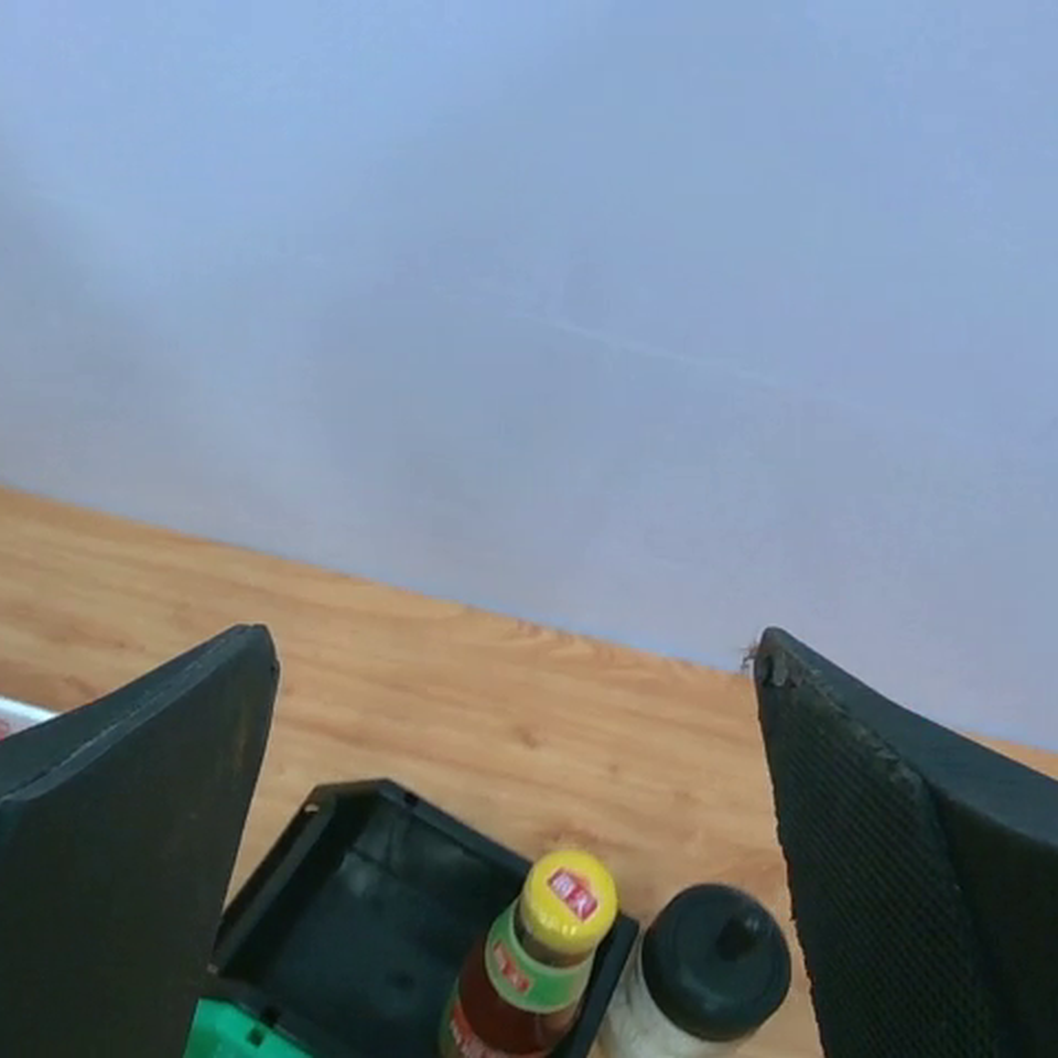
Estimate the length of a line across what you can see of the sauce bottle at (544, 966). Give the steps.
True size ~ 4.3 cm
Edges: (481, 941), (585, 983)
Size in the image = sqrt((585 - 481)**2 + (983 - 941)**2) = 112 px
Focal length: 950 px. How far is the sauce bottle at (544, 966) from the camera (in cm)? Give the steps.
Distance from the camera = focal length * true size / size in the image = 950 * 4.3 / 112 = 36.5 cm
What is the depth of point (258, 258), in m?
0.480
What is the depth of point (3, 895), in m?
0.078
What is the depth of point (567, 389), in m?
0.509
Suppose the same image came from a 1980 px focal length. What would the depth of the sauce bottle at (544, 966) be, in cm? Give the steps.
Distance from the camera = focal length * true size / size in the image = 1980 * 4.3 / 112 = 76.0 cm
